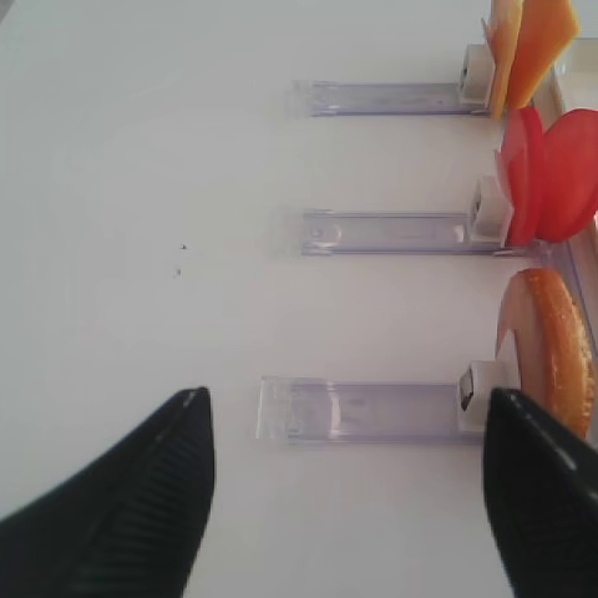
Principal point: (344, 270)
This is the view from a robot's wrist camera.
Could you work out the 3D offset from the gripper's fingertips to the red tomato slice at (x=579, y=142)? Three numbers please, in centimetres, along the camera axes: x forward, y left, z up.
[22.6, -13.2, 10.1]

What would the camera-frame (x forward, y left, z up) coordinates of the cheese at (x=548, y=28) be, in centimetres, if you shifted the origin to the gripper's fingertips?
[28.5, -13.4, 18.9]

